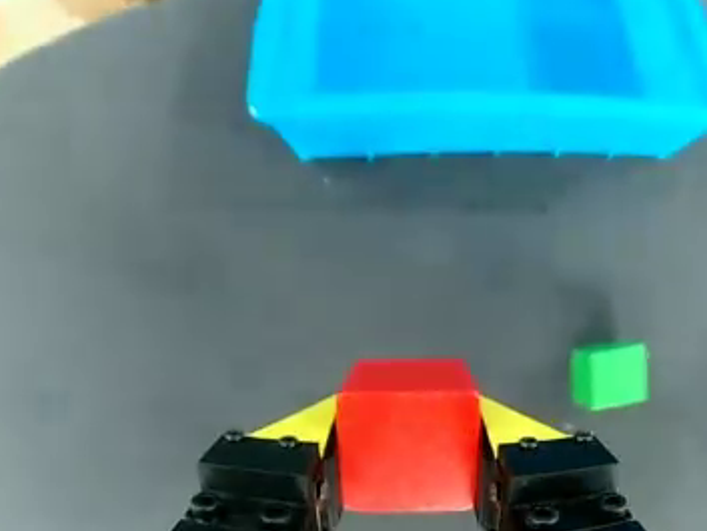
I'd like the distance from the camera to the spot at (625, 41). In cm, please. The distance between the lens and the spot at (625, 41) is 20.5 cm.
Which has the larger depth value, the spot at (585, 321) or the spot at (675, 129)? Comparing the spot at (585, 321) with the spot at (675, 129), the object at greater depth is the spot at (585, 321).
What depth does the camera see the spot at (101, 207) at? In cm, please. In this image, the depth of the spot at (101, 207) is roughly 24.6 cm.
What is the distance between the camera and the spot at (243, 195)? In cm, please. Relative to the camera, the spot at (243, 195) sits at a depth of 23.3 cm.
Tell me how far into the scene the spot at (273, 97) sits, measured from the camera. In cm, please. The distance from the camera to the spot at (273, 97) is 16.7 cm.
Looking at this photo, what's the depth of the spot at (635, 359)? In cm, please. The range from the camera to the spot at (635, 359) is 16.9 cm.
